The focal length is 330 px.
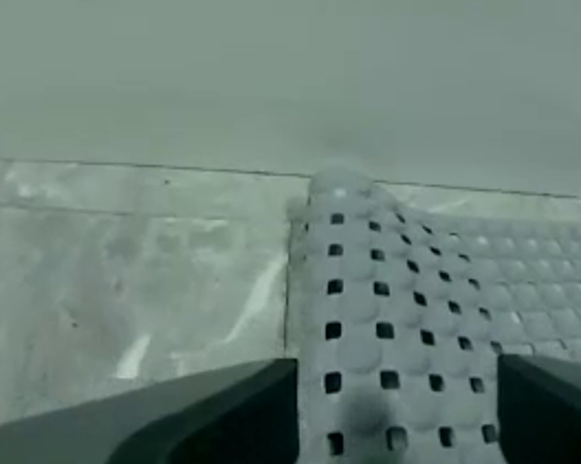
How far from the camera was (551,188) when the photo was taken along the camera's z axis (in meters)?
0.30

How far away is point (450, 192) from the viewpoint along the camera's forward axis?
1.058 feet

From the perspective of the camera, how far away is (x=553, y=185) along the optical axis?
11.85 inches

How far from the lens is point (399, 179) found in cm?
32.2
